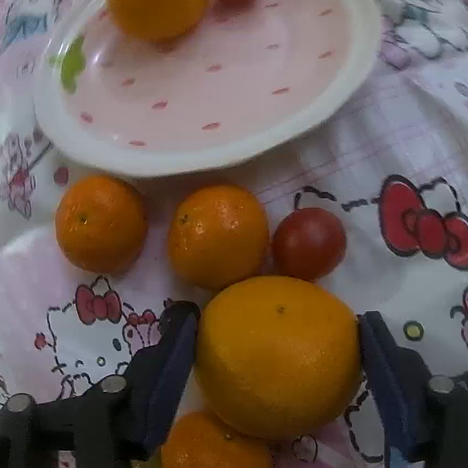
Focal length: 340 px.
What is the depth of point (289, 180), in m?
0.158
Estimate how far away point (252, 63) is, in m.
0.175
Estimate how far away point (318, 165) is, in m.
0.157
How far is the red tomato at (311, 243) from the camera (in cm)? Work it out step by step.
Real size ≈ 3.0 cm
Edge pixels: (273, 236), (345, 250)
Size in the image = √((345 − 273)² + (250 − 236)²) = 73 px
Distance = focal length × real size / size in the image = 340 × 3.0 / 73 = 14.0 cm
